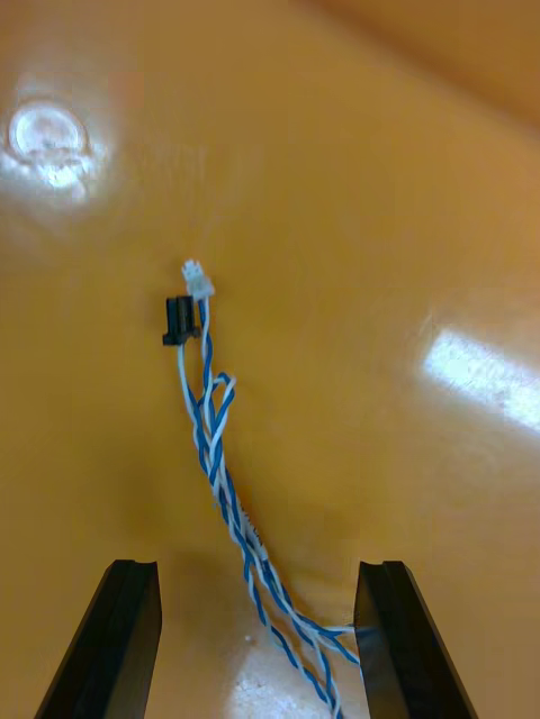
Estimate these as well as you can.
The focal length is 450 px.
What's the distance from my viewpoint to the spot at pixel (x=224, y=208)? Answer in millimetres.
107

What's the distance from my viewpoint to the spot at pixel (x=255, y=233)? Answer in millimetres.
107

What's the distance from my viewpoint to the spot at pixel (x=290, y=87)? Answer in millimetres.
104

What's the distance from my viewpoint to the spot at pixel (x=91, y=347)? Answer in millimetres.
110

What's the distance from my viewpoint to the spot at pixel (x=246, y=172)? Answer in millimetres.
106

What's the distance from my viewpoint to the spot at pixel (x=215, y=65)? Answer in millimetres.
103

